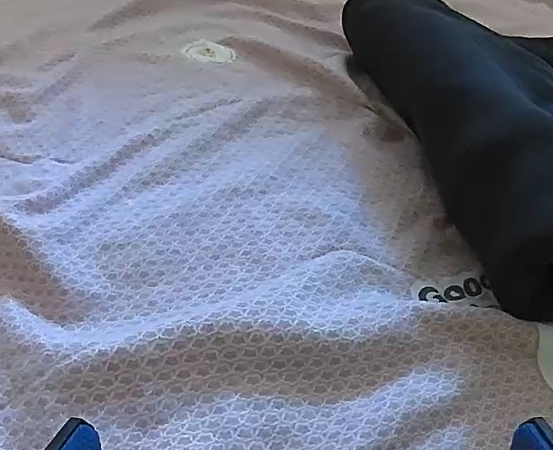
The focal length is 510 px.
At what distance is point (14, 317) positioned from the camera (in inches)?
6.22

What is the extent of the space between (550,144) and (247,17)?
25.3cm

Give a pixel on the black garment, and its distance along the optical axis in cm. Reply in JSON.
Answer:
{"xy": [548, 173], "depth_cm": 17.4}

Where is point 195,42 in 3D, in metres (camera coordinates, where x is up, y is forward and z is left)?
(0.124, 0.325, 0.055)

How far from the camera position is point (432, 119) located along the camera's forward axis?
225 millimetres

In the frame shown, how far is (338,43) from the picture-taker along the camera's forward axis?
34.9 cm

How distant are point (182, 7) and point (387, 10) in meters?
0.160

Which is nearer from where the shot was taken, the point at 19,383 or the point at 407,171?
the point at 19,383

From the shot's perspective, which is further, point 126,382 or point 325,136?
point 325,136

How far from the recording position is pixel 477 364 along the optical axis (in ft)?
0.550

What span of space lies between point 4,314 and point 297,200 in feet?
0.425

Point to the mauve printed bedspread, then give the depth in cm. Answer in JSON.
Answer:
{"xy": [140, 274], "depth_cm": 18.3}

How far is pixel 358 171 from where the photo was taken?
246mm

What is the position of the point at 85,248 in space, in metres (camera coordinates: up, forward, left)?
(-0.007, 0.186, 0.074)

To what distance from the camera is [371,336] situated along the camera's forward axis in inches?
6.51

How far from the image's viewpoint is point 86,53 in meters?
0.304

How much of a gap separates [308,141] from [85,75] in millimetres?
144

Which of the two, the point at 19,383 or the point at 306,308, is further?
the point at 306,308

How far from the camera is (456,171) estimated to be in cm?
20.0
